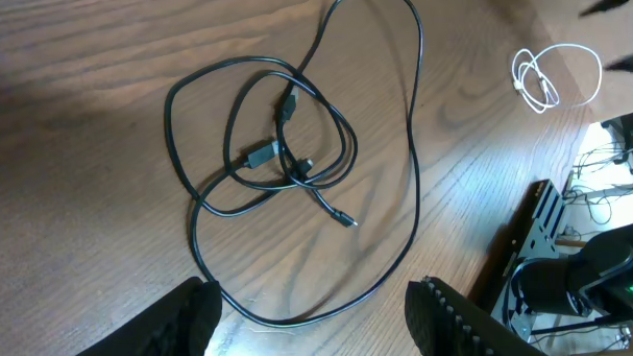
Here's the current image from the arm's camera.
estimated depth of the spot at pixel [478, 160] - 0.480 m.
farther object (the spot at pixel [446, 69] | the spot at pixel [314, 207]) - The spot at pixel [446, 69].
the spot at pixel [593, 322] or the spot at pixel [528, 67] in front - The spot at pixel [593, 322].
the spot at pixel [139, 145]-to-spot at pixel [378, 197] depth gap - 0.111 m.
measured distance the spot at pixel [593, 322] to the spot at pixel [139, 145] - 0.480 m.
Euclidean the spot at pixel [528, 67]–the spot at pixel [314, 207] - 0.555 m.
